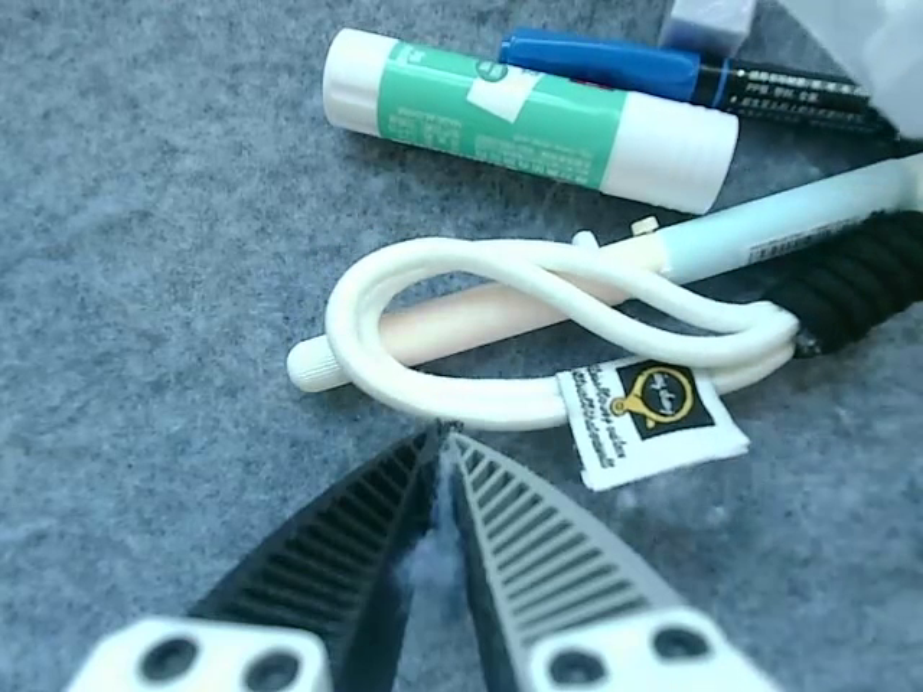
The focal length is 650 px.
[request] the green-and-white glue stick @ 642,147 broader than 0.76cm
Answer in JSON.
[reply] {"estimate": true}
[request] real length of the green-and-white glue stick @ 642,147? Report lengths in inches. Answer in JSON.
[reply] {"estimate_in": 3.2}
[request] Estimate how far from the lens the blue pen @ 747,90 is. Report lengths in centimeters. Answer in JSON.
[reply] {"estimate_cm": 13.3}
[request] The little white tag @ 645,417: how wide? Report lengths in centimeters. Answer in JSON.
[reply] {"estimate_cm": 2.8}
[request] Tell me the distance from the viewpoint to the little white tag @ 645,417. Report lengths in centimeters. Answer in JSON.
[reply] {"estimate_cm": 12.0}
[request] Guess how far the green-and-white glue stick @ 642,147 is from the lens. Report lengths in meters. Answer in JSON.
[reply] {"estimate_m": 0.125}
